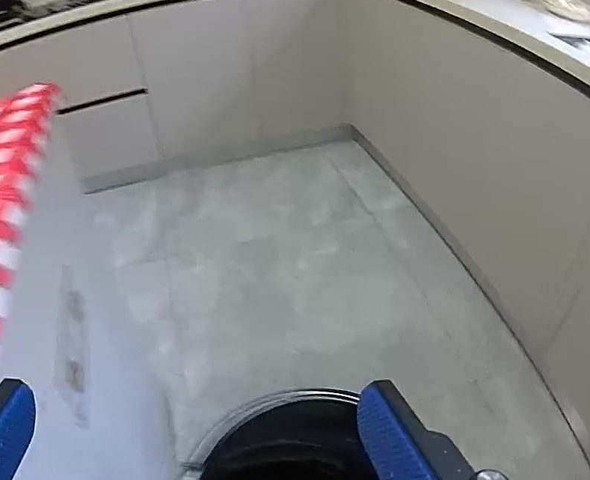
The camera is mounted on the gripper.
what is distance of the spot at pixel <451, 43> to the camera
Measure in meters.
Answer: Roughly 1.19 m
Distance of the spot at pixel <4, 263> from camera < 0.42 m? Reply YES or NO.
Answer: YES
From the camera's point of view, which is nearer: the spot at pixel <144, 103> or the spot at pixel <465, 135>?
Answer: The spot at pixel <465, 135>
